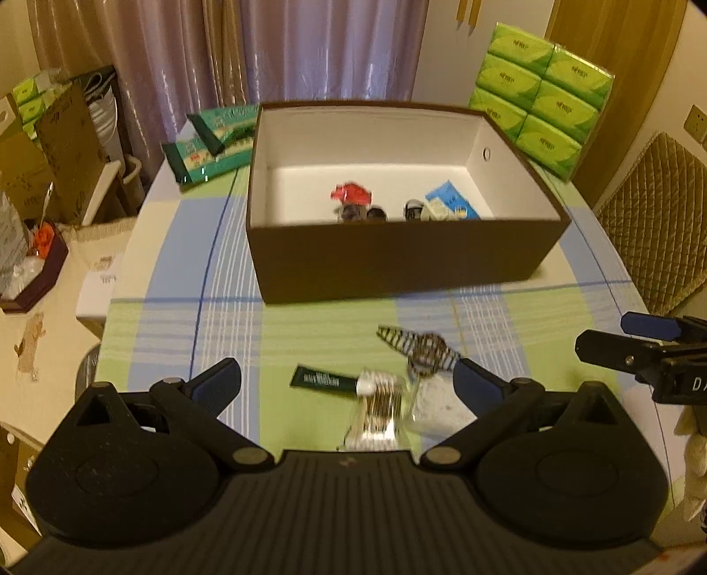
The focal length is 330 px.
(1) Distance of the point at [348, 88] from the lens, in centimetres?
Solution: The camera is 133.8 centimetres from the point at [348, 88].
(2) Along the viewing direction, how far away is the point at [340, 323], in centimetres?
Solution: Its depth is about 35.1 centimetres.
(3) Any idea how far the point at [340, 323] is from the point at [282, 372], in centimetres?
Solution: Looks like 8.1 centimetres.
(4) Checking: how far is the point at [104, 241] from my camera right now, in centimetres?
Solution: About 72.4 centimetres from the camera.
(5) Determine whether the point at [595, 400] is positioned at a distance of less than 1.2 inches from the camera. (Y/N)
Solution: N
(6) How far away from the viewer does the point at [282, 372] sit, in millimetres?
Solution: Estimated at 312 millimetres.
